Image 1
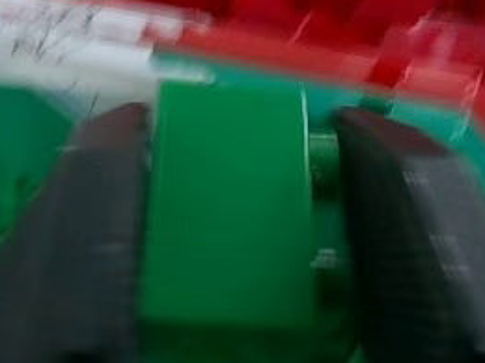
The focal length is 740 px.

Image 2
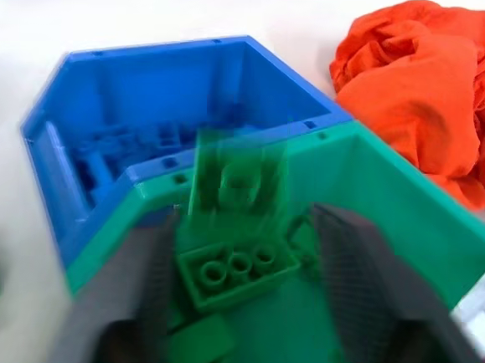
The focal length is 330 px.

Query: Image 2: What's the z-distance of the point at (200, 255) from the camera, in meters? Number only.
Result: 0.164
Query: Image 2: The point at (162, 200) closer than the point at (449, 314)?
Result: No.
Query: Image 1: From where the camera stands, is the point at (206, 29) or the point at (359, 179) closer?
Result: point at (359, 179)
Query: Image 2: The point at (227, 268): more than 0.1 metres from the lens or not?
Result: Yes.
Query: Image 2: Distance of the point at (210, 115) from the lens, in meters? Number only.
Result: 0.267
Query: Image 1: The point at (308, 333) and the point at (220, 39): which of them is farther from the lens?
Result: point at (220, 39)
